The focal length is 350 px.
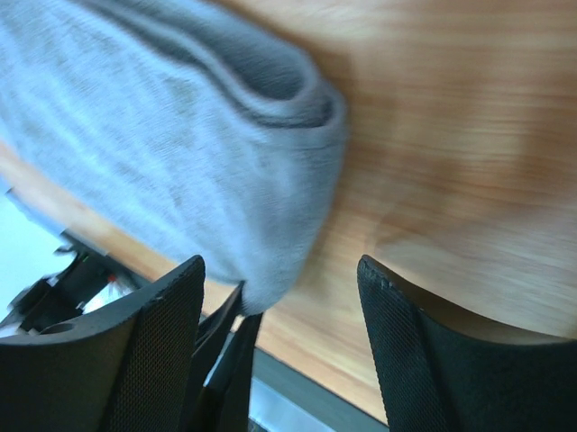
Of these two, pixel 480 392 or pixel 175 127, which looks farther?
pixel 175 127

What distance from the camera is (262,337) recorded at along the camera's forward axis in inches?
13.38

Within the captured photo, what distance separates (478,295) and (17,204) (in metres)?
0.861

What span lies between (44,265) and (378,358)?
2.971 feet

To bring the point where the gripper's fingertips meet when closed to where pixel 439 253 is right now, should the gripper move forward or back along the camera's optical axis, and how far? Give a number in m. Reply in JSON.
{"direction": "back", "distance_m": 0.020}

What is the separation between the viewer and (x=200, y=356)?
189 millimetres

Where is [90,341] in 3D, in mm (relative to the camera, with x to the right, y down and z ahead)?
(-35, 23, 62)

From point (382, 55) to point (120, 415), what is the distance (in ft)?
0.350

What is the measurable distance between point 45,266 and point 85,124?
775mm

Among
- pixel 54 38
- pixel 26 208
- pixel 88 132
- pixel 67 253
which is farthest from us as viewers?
pixel 26 208

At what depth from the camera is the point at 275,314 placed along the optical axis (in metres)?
0.275

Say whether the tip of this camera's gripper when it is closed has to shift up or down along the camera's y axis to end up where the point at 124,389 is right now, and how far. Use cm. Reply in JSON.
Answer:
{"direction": "down", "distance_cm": 1.7}

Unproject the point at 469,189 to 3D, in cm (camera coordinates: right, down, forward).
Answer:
(5.6, -0.8, 10.4)

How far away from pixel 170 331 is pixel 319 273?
0.336 ft

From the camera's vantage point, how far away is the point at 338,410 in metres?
0.353

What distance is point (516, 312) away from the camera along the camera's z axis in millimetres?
127

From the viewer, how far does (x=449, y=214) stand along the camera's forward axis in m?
0.115

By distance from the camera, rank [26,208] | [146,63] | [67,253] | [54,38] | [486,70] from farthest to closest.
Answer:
[26,208], [67,253], [54,38], [146,63], [486,70]

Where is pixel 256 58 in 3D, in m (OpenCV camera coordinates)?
(-0.009, -0.050, 0.111)

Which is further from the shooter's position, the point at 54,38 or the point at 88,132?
the point at 88,132

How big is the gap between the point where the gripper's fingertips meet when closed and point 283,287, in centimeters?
5.4

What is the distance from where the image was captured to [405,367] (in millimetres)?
92

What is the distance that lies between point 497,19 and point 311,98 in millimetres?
49

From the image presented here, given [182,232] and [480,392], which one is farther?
[182,232]

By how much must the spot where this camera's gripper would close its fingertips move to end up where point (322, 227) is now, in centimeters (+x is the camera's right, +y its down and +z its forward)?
(1.8, -1.4, 1.2)

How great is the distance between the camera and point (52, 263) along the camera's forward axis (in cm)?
81.5

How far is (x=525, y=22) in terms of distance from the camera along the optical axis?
71 mm
